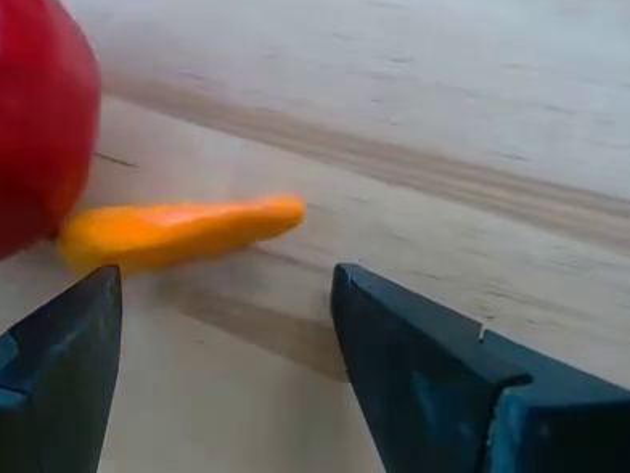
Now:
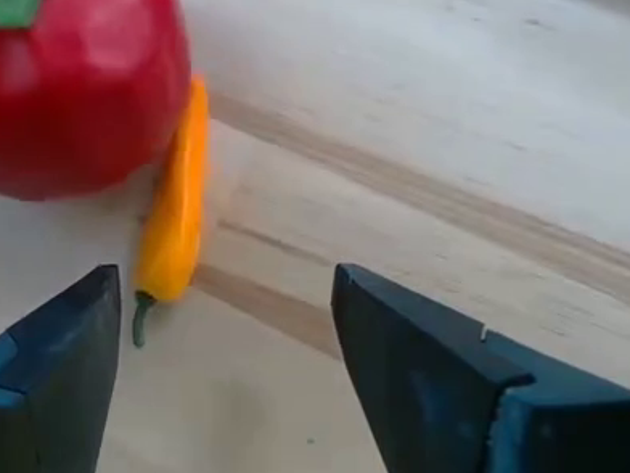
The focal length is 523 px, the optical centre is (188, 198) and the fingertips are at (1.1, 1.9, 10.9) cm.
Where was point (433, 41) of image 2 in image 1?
out of view
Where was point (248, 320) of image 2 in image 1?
[249, 349]
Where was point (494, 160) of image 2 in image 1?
[534, 129]
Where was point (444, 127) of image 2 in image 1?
[465, 99]
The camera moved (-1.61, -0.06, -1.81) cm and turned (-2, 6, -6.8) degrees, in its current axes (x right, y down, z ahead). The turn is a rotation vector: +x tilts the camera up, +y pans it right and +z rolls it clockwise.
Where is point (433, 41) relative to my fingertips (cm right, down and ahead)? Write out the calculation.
Match in image 1: out of view, so can't triangulate
Depth by eye ≈ 14.2 cm
Right of the camera = (x − centre x) × depth / focal length = (433 − 188) × 14.2 / 523 = 6.7 cm
Down from the camera = (y − centre y) × depth / focal length = (41 − 198) × 14.2 / 523 = -4.3 cm
From the fingertips = (right, down, depth) − fingertips = (6.7, -4.3, 14.2) − (1.1, 1.9, 10.9) = (5.6, -6.2, 3.3) cm
Between the fingers? no
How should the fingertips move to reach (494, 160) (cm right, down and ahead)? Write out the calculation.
Match in image 1: (534, 129)
Lens distortion: small
Without the rotation = (534, 129) rotated by (2, -6, 6.8) degrees = (468, 151)
Parallax in x = 468 − 494 = -26 px
Pixels from centre = 468 − 188 = 280 px
Depth = (focal length × move right − pixels from centre × move ahead) / parallax = (523 × (-1.61) − 280 × (-1.81)) / (-26) = (-842.03 − (-506.8)) / (-26) = -335.23 / (-26) = 12.9 cm
Right of the camera = (x − centre x) × depth / focal length = (494 − 188) × 12.9 / 523 = 7.5 cm
Down from the camera = (y − centre y) × depth / focal length = (160 − 198) × 12.9 / 523 = -0.9 cm
From the fingertips = (right, down, depth) − fingertips = (7.5, -0.9, 12.9) − (1.1, 1.9, 10.9) = (6.4, -2.8, 2.0) cm
Between the fingers? no
